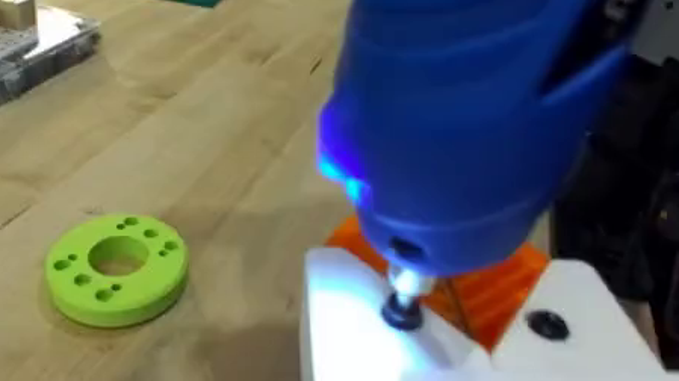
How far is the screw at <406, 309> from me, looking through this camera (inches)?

around 3.9 in

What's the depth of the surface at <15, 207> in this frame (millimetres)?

around 387 mm

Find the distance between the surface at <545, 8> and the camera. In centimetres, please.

around 7.4 cm

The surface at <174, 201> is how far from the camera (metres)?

around 0.425 m

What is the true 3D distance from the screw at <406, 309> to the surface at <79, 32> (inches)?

around 23.1 in

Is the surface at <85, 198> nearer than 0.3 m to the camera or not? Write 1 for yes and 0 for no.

0

